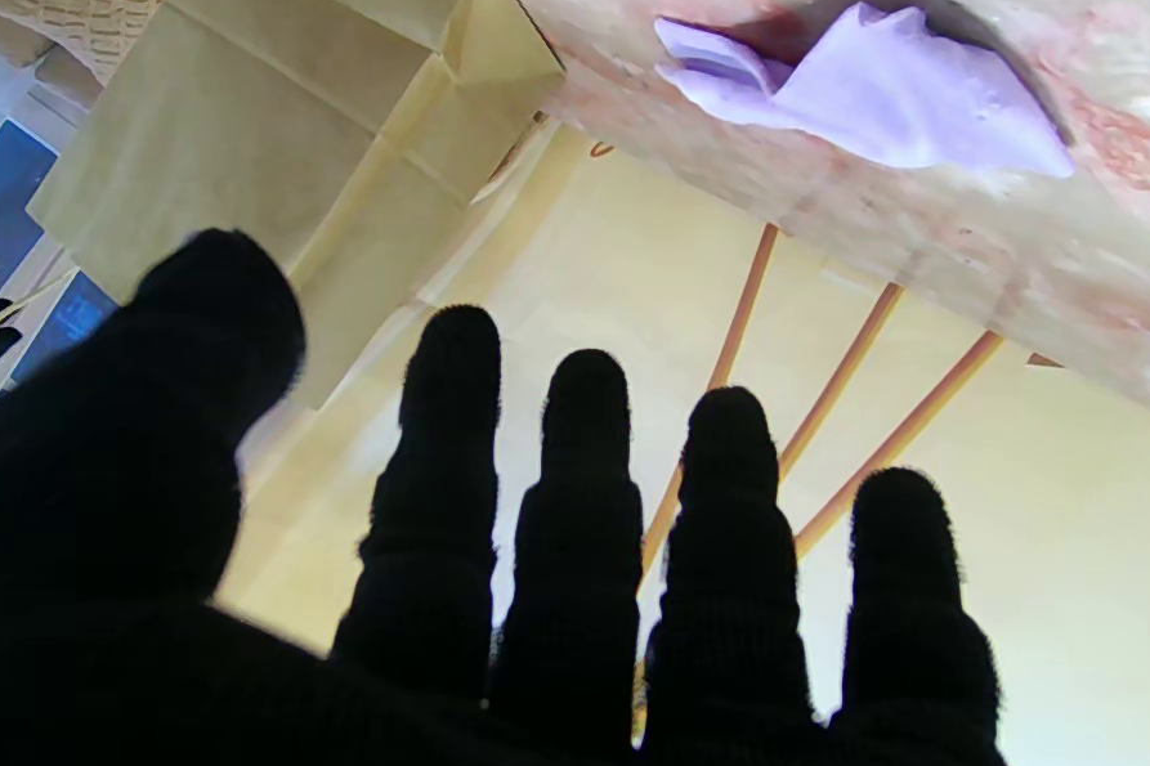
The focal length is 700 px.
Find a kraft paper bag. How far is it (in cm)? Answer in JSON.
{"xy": [260, 115], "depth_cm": 39.5}
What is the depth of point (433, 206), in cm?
44.1
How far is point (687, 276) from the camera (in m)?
0.548
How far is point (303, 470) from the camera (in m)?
0.601
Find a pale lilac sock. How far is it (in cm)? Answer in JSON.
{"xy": [866, 90], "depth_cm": 22.3}
